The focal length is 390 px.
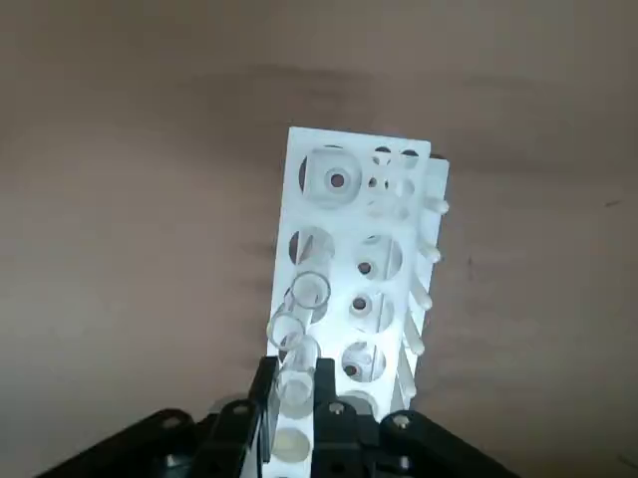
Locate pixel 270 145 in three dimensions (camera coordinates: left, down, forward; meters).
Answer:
(0.036, -0.069, 0.280)

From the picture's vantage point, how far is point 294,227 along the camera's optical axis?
19.6 cm

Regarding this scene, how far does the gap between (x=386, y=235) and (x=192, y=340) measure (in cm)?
18.1

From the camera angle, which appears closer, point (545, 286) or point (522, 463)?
point (545, 286)

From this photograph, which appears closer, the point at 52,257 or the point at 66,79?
the point at 66,79

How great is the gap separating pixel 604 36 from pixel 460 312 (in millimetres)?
209

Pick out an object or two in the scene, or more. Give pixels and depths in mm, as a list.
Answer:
- tubes (311, 289): 191 mm

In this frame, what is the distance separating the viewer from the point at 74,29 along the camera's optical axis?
0.911ft

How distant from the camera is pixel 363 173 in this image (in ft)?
0.840

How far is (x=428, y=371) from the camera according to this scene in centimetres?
29.8

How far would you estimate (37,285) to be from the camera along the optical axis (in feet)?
1.023

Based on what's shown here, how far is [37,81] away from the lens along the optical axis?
0.938 ft

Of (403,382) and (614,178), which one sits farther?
(614,178)

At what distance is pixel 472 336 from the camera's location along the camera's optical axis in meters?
0.291

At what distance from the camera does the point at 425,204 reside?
0.886ft

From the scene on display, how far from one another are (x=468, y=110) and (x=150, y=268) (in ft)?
0.865

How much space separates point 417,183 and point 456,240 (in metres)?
0.057

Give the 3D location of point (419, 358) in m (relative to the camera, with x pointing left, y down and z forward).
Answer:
(-0.076, 0.091, 0.297)
